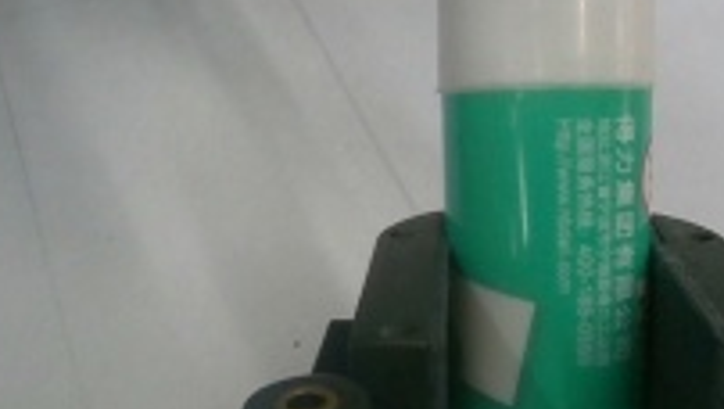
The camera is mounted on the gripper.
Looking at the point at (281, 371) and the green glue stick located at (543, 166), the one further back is the point at (281, 371).
